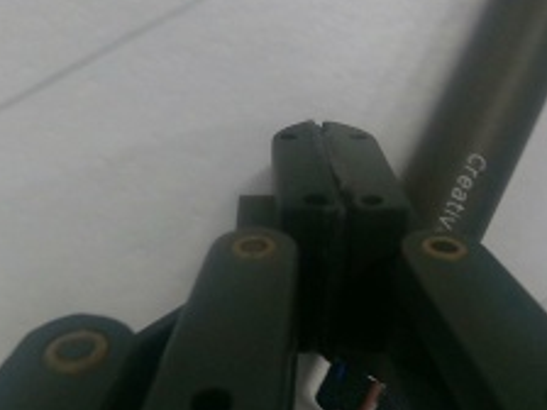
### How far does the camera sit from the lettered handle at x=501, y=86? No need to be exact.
10 cm

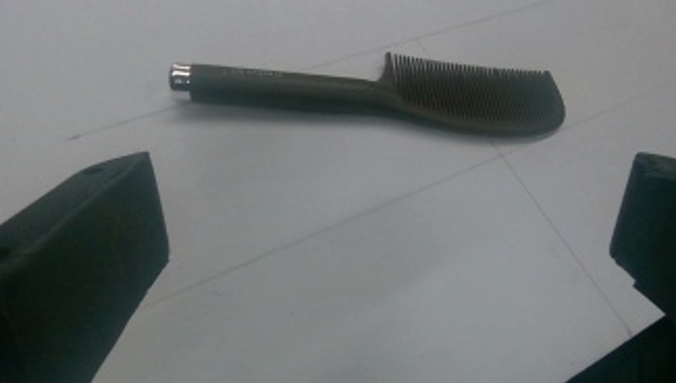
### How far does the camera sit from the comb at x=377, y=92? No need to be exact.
24 cm

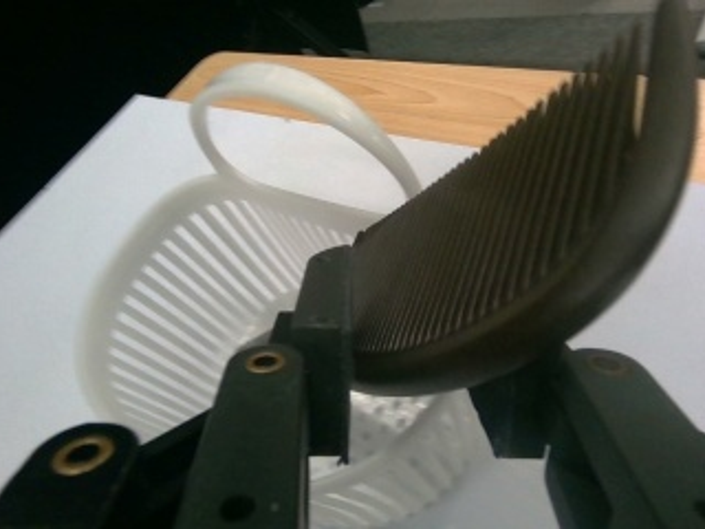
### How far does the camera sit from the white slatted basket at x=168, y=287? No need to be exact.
20 cm

